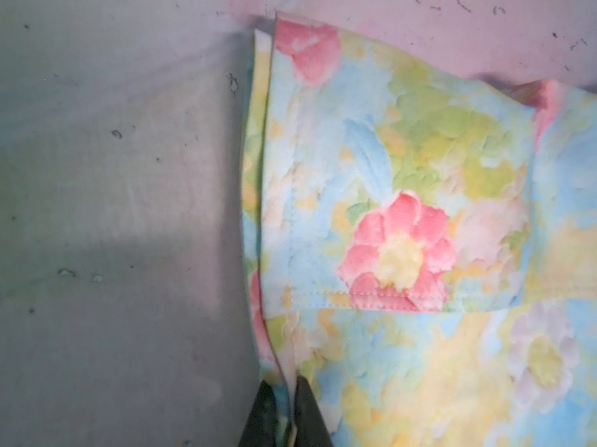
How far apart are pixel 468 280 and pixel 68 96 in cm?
15.8

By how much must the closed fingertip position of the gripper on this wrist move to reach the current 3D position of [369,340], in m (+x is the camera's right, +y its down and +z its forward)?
(0.033, -0.016, 0.003)

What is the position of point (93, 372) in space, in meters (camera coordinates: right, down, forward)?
(-0.067, 0.046, 0.075)

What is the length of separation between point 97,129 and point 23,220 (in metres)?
0.036

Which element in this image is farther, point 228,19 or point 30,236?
point 228,19

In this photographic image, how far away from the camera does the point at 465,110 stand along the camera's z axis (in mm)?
113

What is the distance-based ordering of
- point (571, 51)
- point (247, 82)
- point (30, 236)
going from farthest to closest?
point (571, 51), point (247, 82), point (30, 236)

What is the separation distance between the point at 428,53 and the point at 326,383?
0.493 feet

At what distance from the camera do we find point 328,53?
10.4cm

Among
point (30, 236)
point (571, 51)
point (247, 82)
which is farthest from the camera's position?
point (571, 51)

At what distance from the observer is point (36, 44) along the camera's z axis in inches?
3.18

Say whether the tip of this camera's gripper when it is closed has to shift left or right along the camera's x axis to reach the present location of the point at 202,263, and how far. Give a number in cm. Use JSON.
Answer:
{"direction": "left", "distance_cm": 2.9}

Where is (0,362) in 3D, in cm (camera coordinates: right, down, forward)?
(-9.1, 3.9, 6.8)

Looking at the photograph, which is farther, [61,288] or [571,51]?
[571,51]

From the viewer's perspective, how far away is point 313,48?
0.103 m

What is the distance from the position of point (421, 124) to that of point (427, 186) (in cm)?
2.4

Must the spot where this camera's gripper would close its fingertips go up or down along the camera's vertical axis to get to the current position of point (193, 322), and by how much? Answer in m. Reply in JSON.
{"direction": "up", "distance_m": 0.023}

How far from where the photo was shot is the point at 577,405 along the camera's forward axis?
11.5 cm

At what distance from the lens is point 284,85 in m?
0.097

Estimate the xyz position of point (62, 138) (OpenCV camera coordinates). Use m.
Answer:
(-0.078, -0.026, 0.080)

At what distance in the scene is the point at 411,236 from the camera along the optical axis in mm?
97

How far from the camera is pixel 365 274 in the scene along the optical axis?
0.304ft

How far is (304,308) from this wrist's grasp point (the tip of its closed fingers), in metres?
0.029

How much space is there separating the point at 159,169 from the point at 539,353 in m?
0.175

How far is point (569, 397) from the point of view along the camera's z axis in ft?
0.375

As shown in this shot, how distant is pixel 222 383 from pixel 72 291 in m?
0.058

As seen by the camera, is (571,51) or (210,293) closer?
(210,293)
